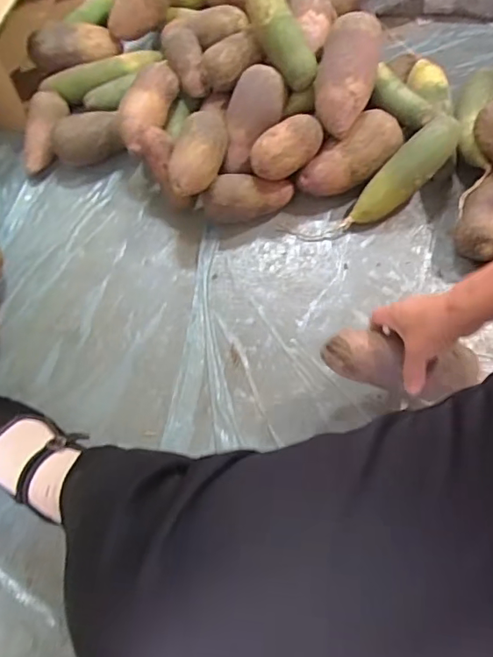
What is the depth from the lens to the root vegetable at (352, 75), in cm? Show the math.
Edge pixels: (366, 11), (333, 137)
Actual size across the view ≈ 18.6 cm
Apparent size = √((366 - 333)² + (137 - 11)²) = 130 px
Focal length ≈ 520 px
Depth = focal length · actual size / apparent size = 520 · 18.6 / 130 = 74.4 cm
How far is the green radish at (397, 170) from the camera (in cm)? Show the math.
Edge pixels: (346, 224), (453, 117)
Actual size across the view ≈ 21.6 cm
Apparent size = √((453 - 346)² + (224 - 117)²) = 151 px
Depth = focal length · actual size / apparent size = 520 · 21.6 / 151 = 74.4 cm
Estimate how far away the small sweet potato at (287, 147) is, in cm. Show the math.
Edge pixels: (252, 171), (320, 124)
Actual size across the view ≈ 11.7 cm
Apparent size = √((320 - 252)² + (171 - 124)²) = 83 px
Depth = focal length · actual size / apparent size = 520 · 11.7 / 83 = 73.3 cm
